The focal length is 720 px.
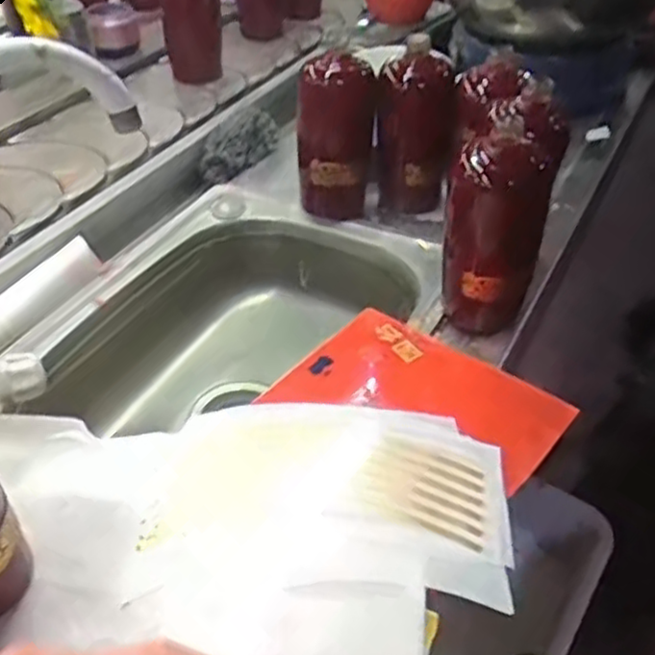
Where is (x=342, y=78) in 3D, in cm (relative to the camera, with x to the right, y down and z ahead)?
(1.6, -26.1, 75.9)

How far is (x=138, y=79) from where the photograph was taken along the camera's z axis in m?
1.08

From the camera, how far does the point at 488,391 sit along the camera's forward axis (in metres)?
0.60

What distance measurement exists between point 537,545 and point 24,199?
2.851 ft

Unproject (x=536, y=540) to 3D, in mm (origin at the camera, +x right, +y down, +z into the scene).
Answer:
(321, 327, 1092)

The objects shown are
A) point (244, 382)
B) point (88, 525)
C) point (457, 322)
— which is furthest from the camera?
point (244, 382)

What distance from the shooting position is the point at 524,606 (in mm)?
1044

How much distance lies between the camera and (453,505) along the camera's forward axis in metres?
0.52

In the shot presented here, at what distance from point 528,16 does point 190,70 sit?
19.03 inches

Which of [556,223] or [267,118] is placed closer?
[556,223]

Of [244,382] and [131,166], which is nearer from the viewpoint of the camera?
[244,382]

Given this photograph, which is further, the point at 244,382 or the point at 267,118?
the point at 267,118

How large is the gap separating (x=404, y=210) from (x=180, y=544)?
0.49 meters

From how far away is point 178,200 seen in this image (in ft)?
2.92

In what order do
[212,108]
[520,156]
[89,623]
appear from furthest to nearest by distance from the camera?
[212,108]
[520,156]
[89,623]

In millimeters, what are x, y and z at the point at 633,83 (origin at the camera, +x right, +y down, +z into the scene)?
(432, -345, 1022)

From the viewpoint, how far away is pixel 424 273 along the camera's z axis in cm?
75.2

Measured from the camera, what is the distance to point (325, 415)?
0.58m

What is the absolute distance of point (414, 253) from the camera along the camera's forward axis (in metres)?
0.78

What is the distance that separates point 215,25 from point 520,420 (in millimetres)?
746

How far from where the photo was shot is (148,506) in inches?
20.44

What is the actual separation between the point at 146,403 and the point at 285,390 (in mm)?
216

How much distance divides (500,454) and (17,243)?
54.1 cm
